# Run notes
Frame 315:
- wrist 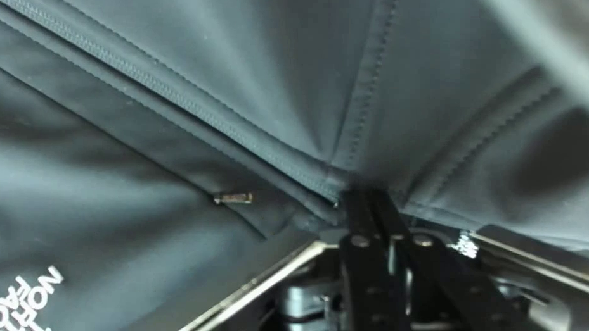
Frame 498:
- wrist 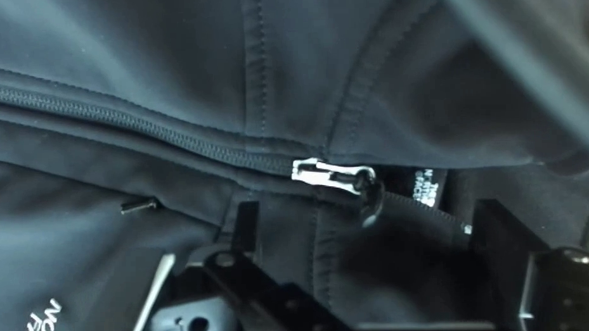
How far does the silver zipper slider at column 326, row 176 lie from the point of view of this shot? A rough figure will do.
17 cm or so.
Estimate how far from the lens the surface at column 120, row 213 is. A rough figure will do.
I'd say 19 cm.
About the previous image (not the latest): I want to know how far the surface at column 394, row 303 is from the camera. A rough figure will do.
Close to 9 cm.
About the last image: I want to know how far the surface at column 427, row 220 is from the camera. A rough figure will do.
Looks like 18 cm.
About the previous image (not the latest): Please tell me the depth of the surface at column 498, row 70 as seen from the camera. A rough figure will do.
It's 16 cm away.
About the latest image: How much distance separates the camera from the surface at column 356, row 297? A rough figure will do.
17 cm from the camera.
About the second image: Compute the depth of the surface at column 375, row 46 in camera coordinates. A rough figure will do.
About 15 cm from the camera.
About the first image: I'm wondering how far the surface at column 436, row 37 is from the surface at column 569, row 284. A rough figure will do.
Approximately 9 cm.
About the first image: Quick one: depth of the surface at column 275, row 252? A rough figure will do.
Estimated at 13 cm.
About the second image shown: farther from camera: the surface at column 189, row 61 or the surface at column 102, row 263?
The surface at column 102, row 263 sits farther back.
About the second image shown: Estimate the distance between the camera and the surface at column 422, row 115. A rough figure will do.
16 cm or so.
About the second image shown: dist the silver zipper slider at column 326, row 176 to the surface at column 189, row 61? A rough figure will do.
Estimated: 6 cm.
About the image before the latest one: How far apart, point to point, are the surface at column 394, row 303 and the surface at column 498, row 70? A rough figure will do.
Close to 10 cm.
